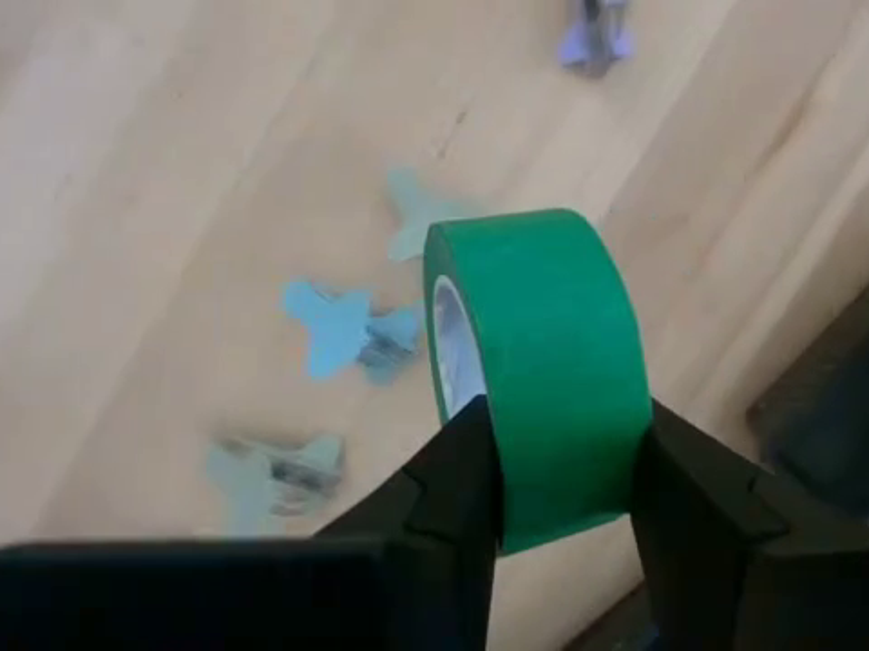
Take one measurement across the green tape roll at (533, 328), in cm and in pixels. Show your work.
Real span ≈ 5.4 cm
Edges: (511, 216), (568, 534)
Span in the image = √((568 − 511)² + (534 − 216)²) = 323 px
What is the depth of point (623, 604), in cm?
26.9
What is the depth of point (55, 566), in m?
0.034
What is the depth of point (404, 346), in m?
0.251
